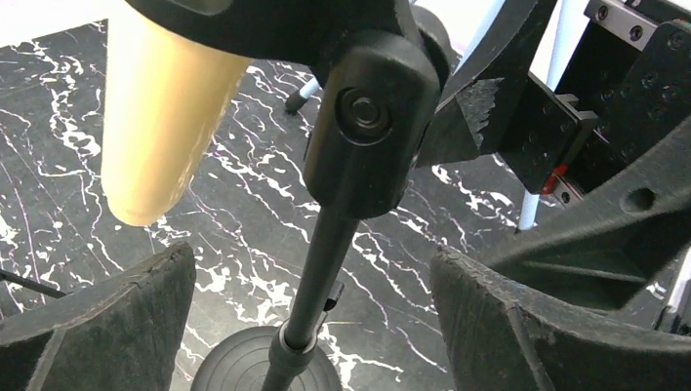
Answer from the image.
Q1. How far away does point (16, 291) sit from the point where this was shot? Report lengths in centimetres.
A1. 30.5

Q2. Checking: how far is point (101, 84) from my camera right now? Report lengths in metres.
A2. 0.457

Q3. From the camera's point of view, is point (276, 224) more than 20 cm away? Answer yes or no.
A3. yes

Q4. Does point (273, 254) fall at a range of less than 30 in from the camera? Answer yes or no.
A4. yes

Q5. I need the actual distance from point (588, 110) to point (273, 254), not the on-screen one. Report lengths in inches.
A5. 10.6

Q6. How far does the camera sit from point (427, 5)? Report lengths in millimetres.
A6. 730

